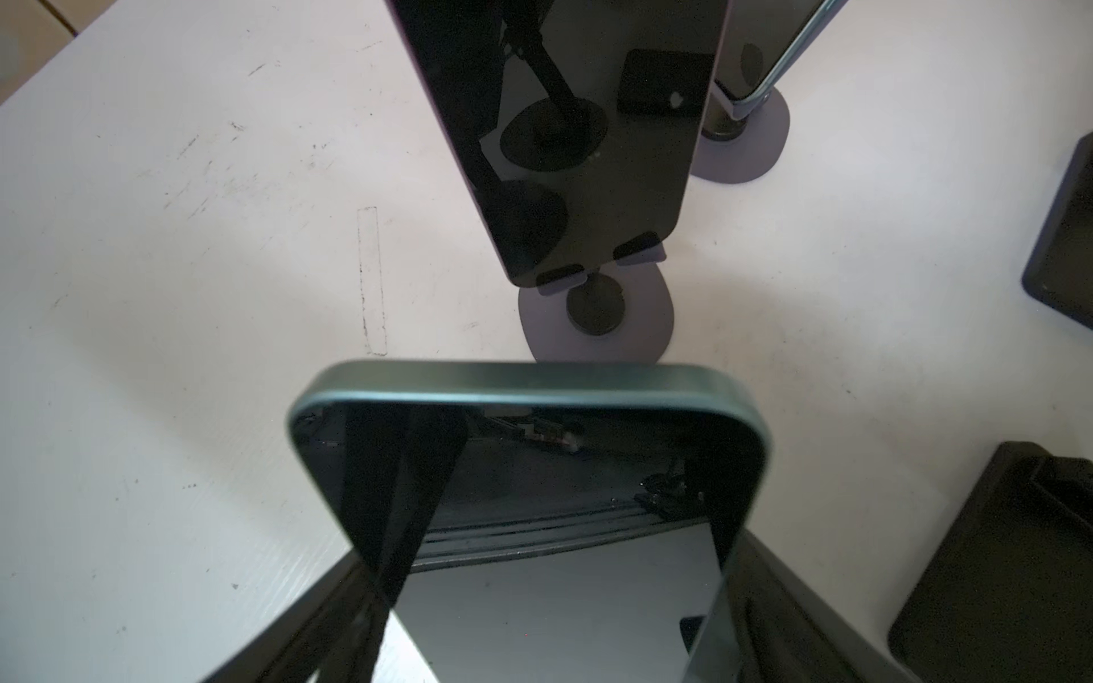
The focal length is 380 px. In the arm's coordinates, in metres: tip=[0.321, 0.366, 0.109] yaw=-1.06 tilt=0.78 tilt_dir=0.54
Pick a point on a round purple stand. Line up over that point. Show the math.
Round purple stand: pixel (635, 342)
Where the gripper would land: (563, 506)
Error right in the image: about 0.040 m
Error up in the image: about 0.077 m
Image right, in the arm's axes = (cos(yaw), sin(yaw)) = (cos(-1.06), sin(-1.06)) = (0.489, -0.872)
Image up, in the arm's axes = (-sin(yaw), cos(yaw)) = (0.872, 0.489)
Move = error right * image right + error up * image up = 0.040 * (0.489, -0.872) + 0.077 * (0.872, 0.489) = (0.087, 0.003) m
New position = tip + move = (0.321, 0.366) + (0.087, 0.003) = (0.408, 0.369) m
Distance to move = sqrt(0.087^2 + 0.003^2) = 0.087 m
Lined up before moving (within 0.02 m)? 0.087 >= 0.02, so no
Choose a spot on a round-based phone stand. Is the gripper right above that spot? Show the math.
Round-based phone stand: pixel (738, 152)
Where the gripper would land: (563, 506)
Error right in the image: about 0.109 m
Error up in the image: about 0.189 m
Image right, in the arm's axes = (cos(yaw), sin(yaw)) = (cos(-1.06), sin(-1.06)) = (0.489, -0.872)
Image up, in the arm's axes = (-sin(yaw), cos(yaw)) = (0.872, 0.489)
Move = error right * image right + error up * image up = 0.109 * (0.489, -0.872) + 0.189 * (0.872, 0.489) = (0.218, -0.003) m
New position = tip + move = (0.321, 0.366) + (0.218, -0.003) = (0.539, 0.363) m
Distance to move = sqrt(0.218^2 + (-0.003)^2) = 0.218 m
Lined up (within 0.02 m)? 0.218 >= 0.02, so no
